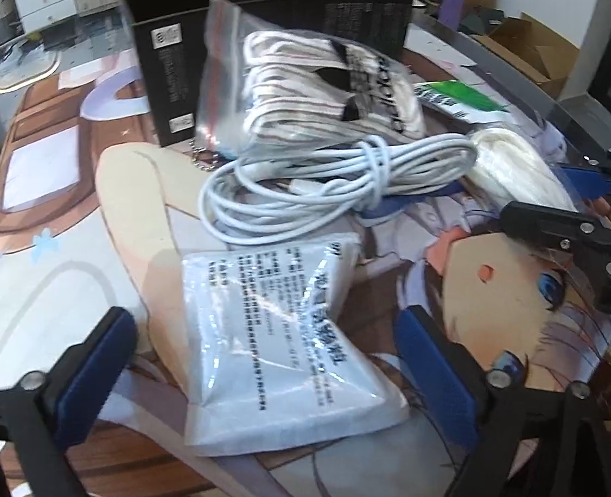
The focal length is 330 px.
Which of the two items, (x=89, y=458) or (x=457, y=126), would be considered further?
(x=457, y=126)

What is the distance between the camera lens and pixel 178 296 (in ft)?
0.404

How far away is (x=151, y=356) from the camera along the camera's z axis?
109 mm

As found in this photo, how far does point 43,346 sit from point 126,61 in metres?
0.249

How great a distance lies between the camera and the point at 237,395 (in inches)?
3.62

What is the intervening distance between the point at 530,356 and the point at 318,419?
0.103 metres

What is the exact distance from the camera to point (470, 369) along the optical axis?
76 mm

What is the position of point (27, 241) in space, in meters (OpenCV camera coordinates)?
(-0.138, 0.000, 0.125)

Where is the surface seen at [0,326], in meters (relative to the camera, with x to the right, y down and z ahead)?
(-0.134, 0.040, 0.100)

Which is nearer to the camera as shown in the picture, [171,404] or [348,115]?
[171,404]

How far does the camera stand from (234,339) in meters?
0.100

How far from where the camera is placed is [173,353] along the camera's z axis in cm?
11.1

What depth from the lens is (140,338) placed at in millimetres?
112

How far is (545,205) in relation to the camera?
0.142 m

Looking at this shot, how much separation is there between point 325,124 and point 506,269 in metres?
0.112

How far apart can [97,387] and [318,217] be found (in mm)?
101

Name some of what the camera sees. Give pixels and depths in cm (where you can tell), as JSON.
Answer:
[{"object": "anime-print mat", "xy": [53, 234], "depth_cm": 12.9}, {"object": "flat white printed packet", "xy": [275, 343], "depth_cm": 10.0}, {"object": "green-and-white packet", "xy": [460, 99], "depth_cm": 18.4}, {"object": "coiled white cable", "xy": [313, 186]}, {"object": "open black box", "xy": [270, 12], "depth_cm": 13.4}]

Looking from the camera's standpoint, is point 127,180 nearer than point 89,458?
No
